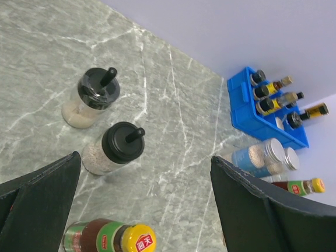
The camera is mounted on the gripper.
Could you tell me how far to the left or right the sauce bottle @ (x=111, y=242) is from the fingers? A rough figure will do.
4 centimetres to the left
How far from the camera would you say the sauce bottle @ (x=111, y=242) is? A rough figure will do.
approx. 23 centimetres
